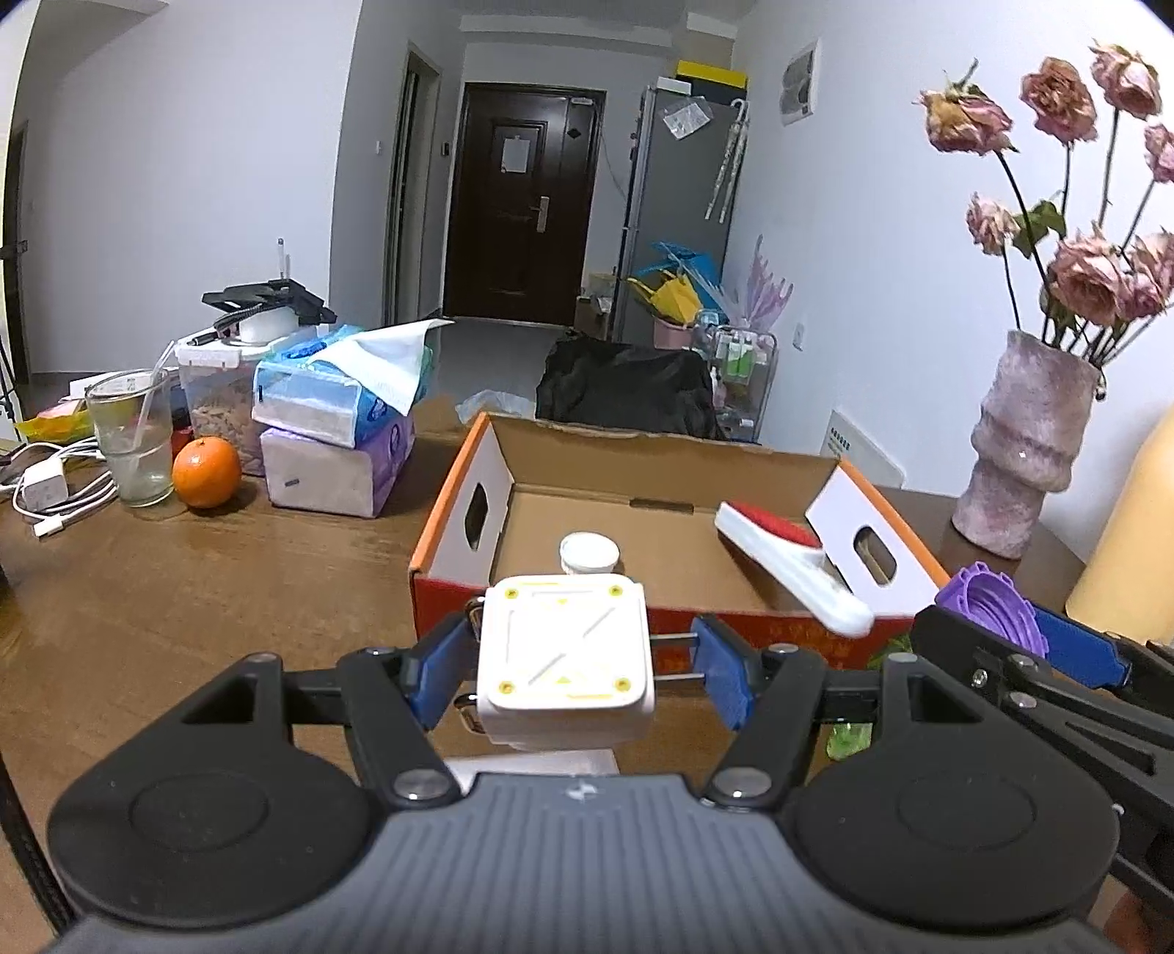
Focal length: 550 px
> Hey, could you tell me where the white cube charger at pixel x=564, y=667 sits relative to the gripper camera? Give me x, y, z in inches, with the axes defined as x right, y down, z forward.
(-0.2, 1.6, 4.7)
